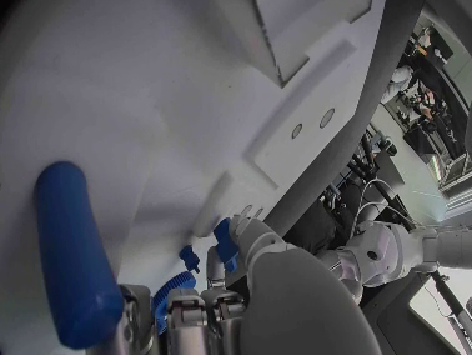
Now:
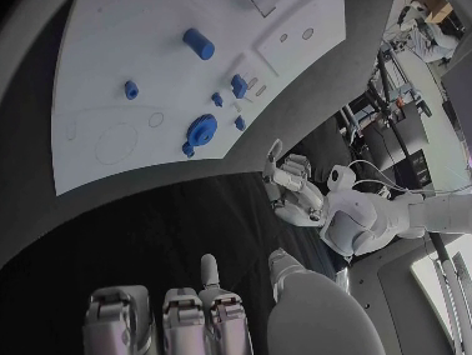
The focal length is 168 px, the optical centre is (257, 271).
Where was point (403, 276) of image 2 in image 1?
[405, 318]
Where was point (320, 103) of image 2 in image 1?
[312, 191]
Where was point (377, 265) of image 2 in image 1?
[375, 313]
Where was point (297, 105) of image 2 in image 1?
[291, 205]
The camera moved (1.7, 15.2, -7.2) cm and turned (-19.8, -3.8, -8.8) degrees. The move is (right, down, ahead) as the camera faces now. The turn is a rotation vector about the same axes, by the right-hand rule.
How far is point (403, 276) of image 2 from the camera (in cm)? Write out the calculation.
In image 1: (405, 318)
Lens distortion: too large to triangulate
Depth by eye ≈ 183.2 cm
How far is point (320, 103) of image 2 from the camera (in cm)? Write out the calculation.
In image 1: (312, 191)
Lens distortion: too large to triangulate
Depth by eye ≈ 43.9 cm
